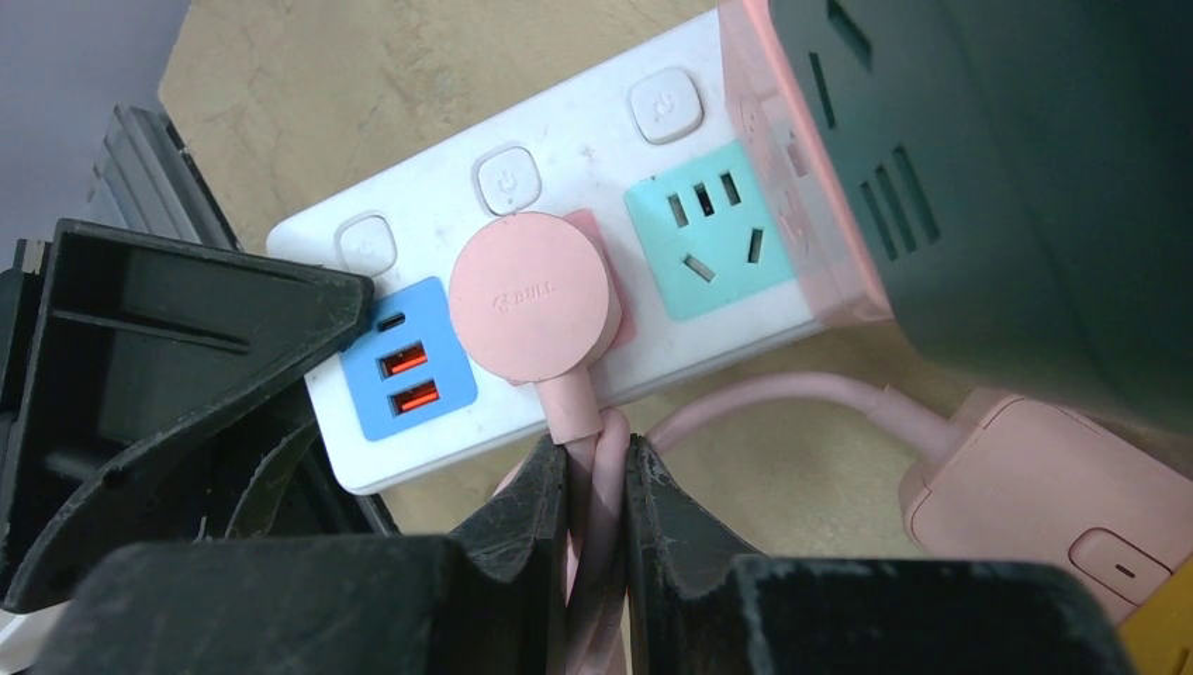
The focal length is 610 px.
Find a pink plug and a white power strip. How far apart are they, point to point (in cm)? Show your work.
Pink plug: at (536, 308), depth ≈ 12.5 cm
White power strip: at (553, 158), depth ≈ 14.8 cm
Gap across the image ≈ 3.8 cm
Depth gap = 14.8 - 12.5 = 2.3 cm
Straight-line distance = √(gap across the image² + depth gap²) = √(3.8² + 2.3²) = 4.4 cm
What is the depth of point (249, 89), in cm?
38.0
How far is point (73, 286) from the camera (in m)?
0.155
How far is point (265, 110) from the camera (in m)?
0.373
